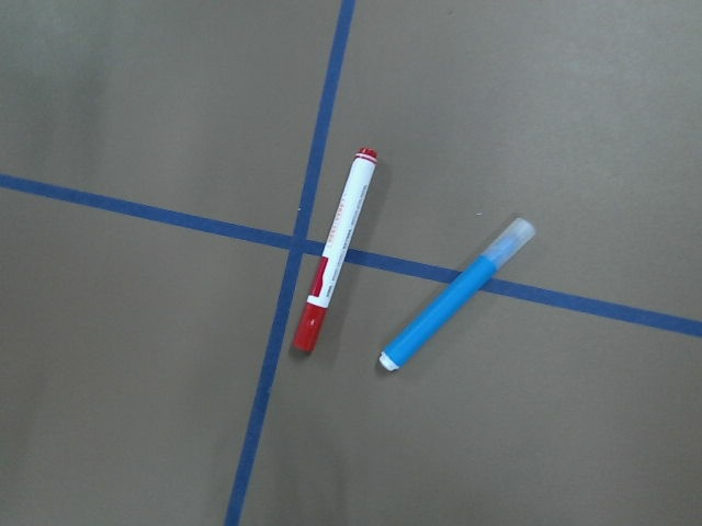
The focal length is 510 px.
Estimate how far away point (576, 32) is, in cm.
34.5
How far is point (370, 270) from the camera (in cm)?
33.9
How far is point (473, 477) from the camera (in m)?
0.317
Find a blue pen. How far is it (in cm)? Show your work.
Location: (518, 235)
Edges: (384, 366), (529, 223)
Size in pixels = sqrt((529 - 384)^2 + (366 - 223)^2) = 204 px
Real size ≈ 13.2 cm
Depth = focal length * real size / size in pixels = 510 * 13.2 / 204 = 33.0 cm
